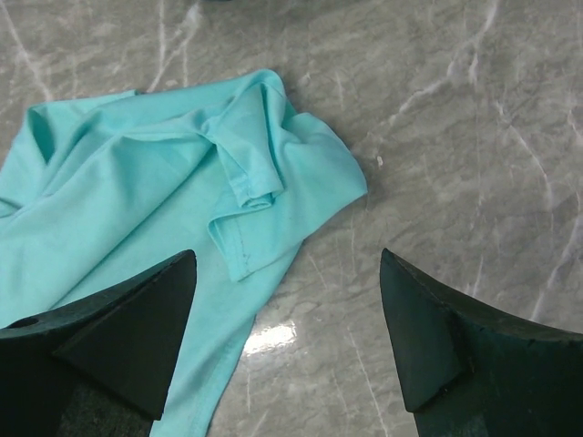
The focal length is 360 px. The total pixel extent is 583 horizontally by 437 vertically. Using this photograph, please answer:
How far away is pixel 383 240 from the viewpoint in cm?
26.2

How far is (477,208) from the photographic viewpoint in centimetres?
25.3

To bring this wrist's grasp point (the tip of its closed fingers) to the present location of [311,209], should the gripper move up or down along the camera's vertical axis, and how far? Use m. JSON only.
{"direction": "up", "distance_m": 0.023}

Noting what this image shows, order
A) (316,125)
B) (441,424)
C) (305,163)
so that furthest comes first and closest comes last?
(316,125), (305,163), (441,424)

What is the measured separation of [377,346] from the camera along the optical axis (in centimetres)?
26.3

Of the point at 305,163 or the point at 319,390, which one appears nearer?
the point at 305,163

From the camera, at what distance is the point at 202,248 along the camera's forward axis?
27.4 cm

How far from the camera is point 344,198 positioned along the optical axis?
0.759ft

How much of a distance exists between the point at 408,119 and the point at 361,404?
0.699 ft

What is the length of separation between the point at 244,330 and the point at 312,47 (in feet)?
0.724

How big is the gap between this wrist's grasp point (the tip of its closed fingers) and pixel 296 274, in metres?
0.124

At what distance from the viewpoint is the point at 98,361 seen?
3.09 inches

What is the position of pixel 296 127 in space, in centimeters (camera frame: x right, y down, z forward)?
(-0.2, -6.2, 24.6)

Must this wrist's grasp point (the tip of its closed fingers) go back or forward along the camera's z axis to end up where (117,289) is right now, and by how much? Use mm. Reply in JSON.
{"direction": "back", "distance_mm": 48}

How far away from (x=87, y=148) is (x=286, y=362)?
221 mm

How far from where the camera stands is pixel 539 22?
0.247 m

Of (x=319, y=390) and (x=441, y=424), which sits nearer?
(x=441, y=424)

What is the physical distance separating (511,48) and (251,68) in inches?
7.38

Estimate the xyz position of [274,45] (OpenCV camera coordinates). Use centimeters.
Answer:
(-1.8, -13.1, 27.2)

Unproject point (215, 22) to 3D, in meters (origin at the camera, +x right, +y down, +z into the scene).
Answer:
(-0.065, -0.152, 0.278)

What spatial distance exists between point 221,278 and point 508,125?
0.234 metres

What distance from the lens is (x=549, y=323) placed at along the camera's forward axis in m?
0.248

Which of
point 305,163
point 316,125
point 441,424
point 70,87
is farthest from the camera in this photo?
point 70,87

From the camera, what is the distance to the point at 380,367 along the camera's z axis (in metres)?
0.263

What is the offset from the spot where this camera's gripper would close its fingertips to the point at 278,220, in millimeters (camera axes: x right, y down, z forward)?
(-9, -16, 92)

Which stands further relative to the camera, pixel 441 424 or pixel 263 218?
pixel 263 218

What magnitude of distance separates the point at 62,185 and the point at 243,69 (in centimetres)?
15.8
